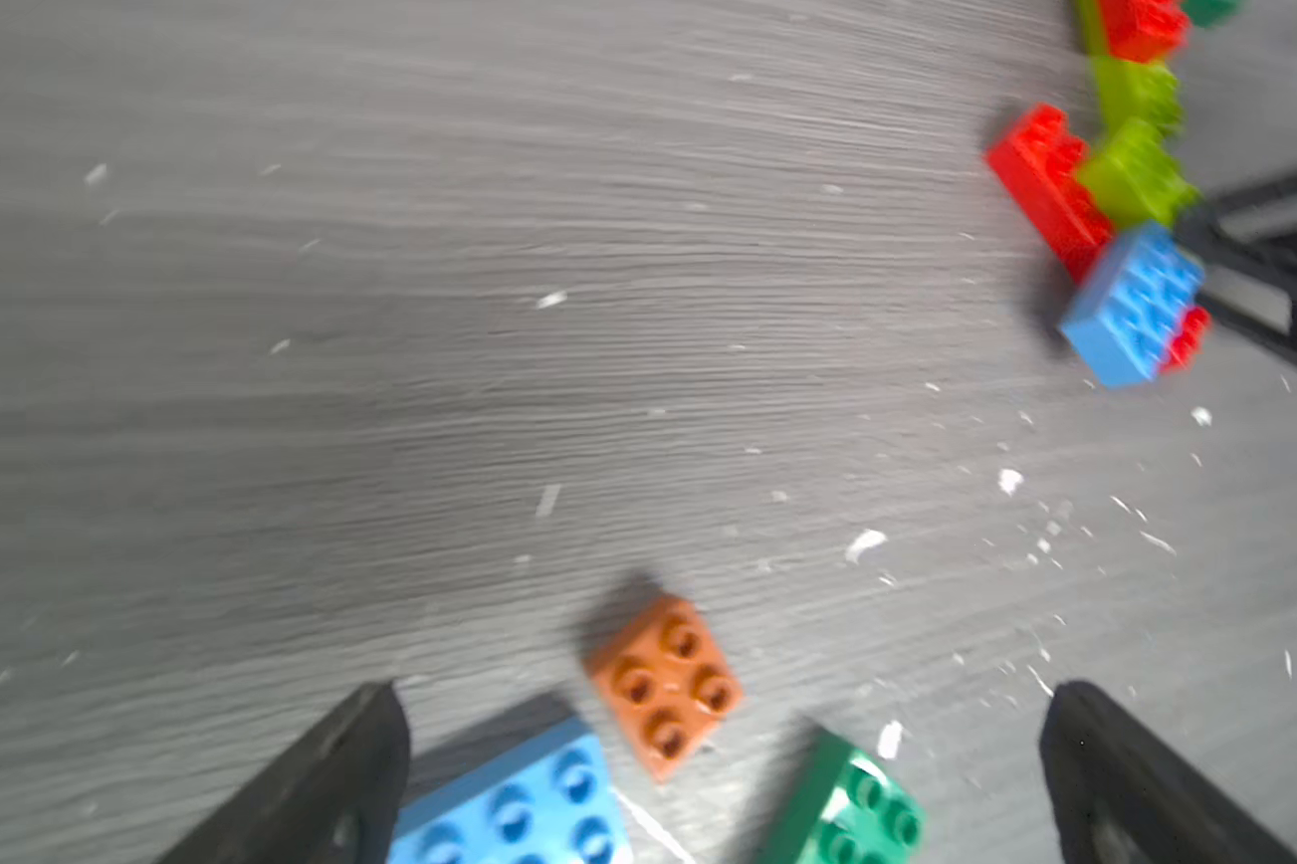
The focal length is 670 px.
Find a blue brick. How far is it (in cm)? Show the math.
Position in the image: (1136, 293)
Opposite edges: (1095, 376), (1169, 233)
Apparent size = √((1169 − 1095)² + (376 − 233)²) = 161 px
Real size ≈ 6.7 cm
Depth = focal length × real size / apparent size = 670 × 6.7 / 161 = 27.9 cm
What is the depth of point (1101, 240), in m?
0.297
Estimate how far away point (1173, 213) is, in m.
0.285
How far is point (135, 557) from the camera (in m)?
0.156
